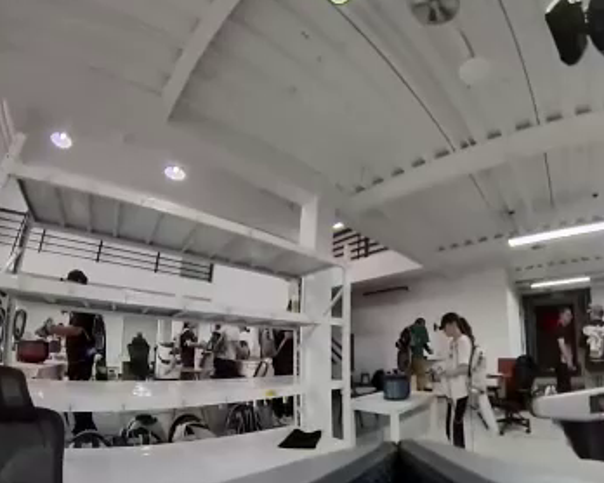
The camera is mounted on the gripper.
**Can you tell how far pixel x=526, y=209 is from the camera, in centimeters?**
244.4 cm

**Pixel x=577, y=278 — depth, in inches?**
122.2 in

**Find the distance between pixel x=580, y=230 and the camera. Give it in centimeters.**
181.6 cm

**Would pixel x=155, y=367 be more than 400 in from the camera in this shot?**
No

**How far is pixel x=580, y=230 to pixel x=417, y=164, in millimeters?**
1945 mm

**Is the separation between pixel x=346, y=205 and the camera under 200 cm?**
No

